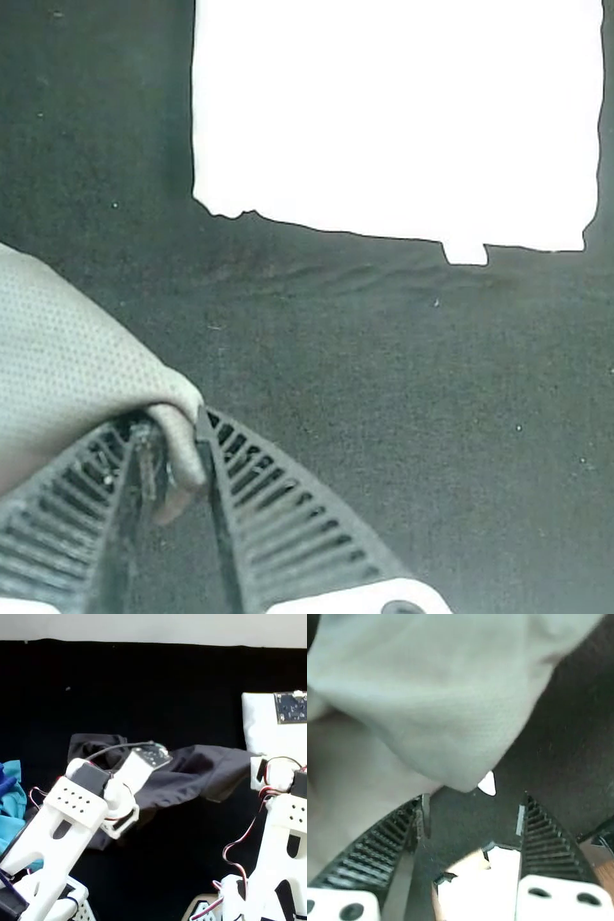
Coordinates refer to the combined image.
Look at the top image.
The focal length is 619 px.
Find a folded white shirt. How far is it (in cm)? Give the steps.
Location: (394, 115)
Edges: (191, 132), (598, 132)
Span in the image = 598 - 191 = 407 px
Actual span ≈ 18.6 cm
Distance from the camera = focal length * actual span / span in the image = 619 * 18.6 / 407 = 28.3 cm
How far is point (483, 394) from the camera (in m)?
0.264
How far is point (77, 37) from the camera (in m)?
0.255
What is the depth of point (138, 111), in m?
0.255
